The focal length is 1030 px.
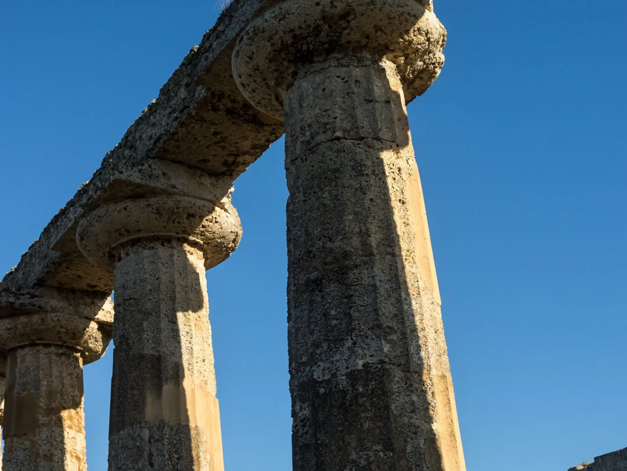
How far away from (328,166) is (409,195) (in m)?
0.79

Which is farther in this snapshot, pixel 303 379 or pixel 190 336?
pixel 190 336

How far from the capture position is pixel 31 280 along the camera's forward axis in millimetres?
16181

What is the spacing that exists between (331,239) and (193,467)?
4.63 meters

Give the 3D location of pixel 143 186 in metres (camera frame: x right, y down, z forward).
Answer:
(-2.18, -0.63, 13.17)

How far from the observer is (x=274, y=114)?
36.0 ft

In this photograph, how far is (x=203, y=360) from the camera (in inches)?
516

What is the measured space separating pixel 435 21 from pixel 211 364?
5509 mm

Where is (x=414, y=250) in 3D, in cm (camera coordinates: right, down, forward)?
(88, 13, 899)

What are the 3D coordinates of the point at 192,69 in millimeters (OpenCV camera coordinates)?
(-1429, -1951, 12176)

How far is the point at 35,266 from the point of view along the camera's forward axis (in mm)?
16122

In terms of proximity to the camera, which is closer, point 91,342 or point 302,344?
point 302,344

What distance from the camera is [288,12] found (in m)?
9.75

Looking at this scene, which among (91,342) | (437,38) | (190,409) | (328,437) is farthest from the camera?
(91,342)

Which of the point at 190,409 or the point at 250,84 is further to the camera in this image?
the point at 190,409

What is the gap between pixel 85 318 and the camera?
16.4 m

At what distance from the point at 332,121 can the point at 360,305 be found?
1837 mm

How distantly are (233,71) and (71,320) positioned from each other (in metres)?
7.02

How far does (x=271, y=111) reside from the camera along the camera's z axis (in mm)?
10880

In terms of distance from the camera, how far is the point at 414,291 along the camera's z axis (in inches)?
343

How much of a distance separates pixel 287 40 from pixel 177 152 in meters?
3.60

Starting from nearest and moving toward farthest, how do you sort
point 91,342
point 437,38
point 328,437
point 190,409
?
point 328,437 → point 437,38 → point 190,409 → point 91,342

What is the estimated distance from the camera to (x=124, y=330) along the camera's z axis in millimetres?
12844
